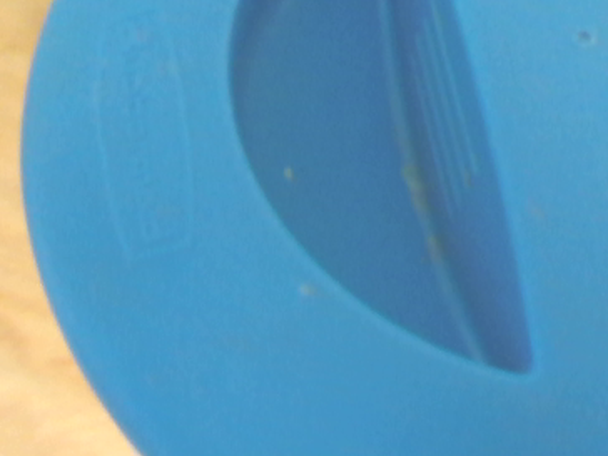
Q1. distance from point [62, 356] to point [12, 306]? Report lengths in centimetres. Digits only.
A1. 2.9

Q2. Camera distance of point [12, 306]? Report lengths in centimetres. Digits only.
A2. 40.9

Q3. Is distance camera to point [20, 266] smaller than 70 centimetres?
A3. yes

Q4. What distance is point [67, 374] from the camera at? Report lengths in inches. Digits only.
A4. 15.9

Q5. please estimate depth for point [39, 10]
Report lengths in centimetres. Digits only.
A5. 44.0

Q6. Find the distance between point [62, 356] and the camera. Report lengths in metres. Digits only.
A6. 0.406

